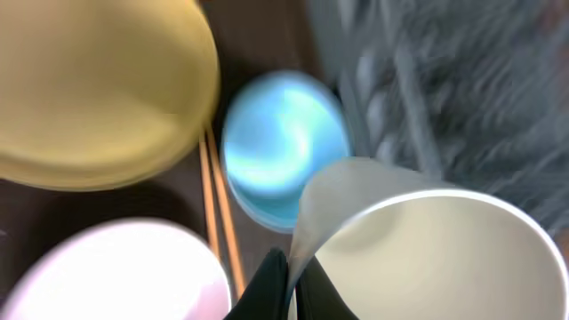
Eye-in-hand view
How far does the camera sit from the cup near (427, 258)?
13.1cm
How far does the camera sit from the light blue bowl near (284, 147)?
27.9cm
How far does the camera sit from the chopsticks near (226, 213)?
24.7cm
